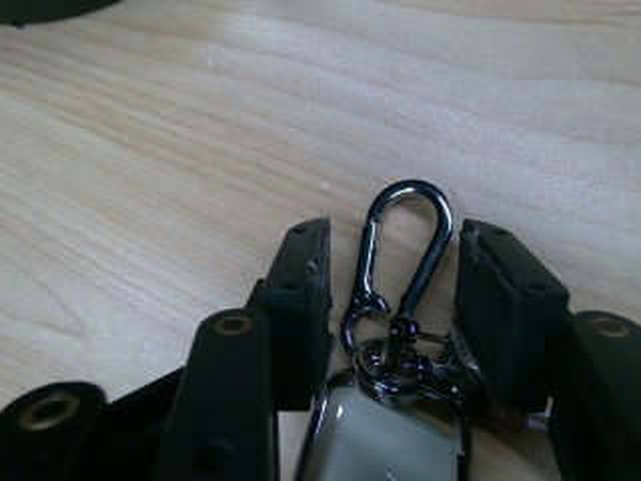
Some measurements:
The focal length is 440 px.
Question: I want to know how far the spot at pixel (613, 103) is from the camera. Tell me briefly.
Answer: Depth: 4 inches.

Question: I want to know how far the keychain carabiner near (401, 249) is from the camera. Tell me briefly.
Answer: Depth: 4 inches.

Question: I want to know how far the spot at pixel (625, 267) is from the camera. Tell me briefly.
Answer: Depth: 4 inches.

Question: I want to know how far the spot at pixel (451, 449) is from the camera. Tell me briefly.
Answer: Depth: 4 inches.

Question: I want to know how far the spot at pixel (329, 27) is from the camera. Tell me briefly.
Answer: Depth: 5 inches.

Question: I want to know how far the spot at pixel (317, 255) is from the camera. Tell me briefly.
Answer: Depth: 3 inches.

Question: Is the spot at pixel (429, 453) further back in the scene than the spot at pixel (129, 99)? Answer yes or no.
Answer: no

